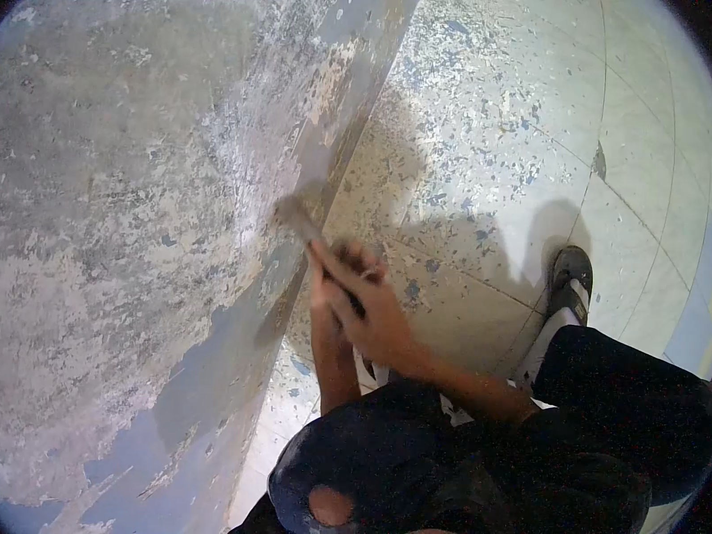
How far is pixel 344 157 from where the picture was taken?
1.336 ft

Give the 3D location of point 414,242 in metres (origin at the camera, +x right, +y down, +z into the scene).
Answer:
(0.100, -0.042, 0.459)

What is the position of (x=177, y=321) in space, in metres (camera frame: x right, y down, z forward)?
(-0.142, 0.043, 0.182)

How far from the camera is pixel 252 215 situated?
24.0 centimetres

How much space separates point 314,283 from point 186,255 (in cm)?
14.9

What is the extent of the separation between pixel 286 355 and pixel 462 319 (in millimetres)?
373

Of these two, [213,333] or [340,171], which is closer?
[213,333]

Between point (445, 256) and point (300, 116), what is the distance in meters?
0.329

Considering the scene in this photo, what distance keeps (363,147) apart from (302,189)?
0.175 meters

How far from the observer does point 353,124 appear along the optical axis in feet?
1.220

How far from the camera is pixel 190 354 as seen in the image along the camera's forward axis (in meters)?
0.214

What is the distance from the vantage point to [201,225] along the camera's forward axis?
171 millimetres

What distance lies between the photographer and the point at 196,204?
156 mm

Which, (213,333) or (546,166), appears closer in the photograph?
(213,333)

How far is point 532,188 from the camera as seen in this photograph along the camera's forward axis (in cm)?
39.4

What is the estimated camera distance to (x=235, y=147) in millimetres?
168

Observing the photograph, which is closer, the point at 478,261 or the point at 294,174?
the point at 294,174

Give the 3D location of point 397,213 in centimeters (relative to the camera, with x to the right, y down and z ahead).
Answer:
(7.1, -9.1, 45.4)

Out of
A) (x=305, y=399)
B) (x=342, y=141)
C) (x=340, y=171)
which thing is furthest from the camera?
(x=305, y=399)

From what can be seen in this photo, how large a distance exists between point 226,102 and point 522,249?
480mm

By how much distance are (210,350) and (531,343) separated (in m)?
0.526

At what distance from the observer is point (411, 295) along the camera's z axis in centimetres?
48.0

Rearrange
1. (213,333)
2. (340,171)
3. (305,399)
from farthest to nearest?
(305,399) > (340,171) > (213,333)
